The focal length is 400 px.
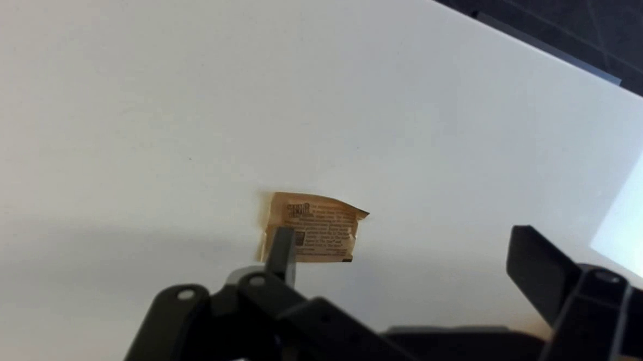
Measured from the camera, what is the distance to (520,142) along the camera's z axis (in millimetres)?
280

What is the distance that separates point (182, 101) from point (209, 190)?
50 millimetres

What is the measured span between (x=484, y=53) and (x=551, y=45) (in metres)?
1.31

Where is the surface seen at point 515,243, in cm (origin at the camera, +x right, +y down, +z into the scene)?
(7.5, 2.4, 15.3)

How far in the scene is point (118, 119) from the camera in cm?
19.6

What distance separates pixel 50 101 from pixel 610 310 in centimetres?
22.2

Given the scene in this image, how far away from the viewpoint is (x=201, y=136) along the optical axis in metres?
0.21

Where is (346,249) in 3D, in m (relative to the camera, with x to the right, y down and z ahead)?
(0.017, 0.047, 0.269)

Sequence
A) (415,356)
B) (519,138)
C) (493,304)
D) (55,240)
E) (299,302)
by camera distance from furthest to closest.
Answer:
(493,304), (519,138), (55,240), (299,302), (415,356)

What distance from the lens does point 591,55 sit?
4.523ft

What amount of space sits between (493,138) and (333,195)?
0.387 feet

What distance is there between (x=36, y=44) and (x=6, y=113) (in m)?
0.04

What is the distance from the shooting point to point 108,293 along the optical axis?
0.23 m

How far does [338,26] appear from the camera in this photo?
0.694ft

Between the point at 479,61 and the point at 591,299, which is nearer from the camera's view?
the point at 591,299

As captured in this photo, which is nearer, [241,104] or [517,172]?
[241,104]

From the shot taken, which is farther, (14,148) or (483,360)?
(14,148)

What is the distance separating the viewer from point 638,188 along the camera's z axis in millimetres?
339

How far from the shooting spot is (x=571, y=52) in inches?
53.05

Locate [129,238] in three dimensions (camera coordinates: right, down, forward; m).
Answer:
(-0.105, 0.032, 0.220)

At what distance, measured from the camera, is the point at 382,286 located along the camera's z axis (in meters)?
0.29

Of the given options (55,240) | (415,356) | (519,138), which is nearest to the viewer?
(415,356)

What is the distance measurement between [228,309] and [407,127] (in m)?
0.17
